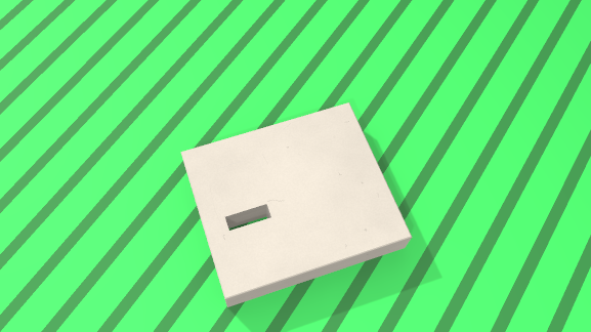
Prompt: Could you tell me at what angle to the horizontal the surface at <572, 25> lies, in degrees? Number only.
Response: 0

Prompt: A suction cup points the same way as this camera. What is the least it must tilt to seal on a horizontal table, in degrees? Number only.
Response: 26

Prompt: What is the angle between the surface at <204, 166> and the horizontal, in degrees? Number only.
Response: 0

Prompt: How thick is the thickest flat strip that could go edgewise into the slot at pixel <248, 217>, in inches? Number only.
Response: 0.3

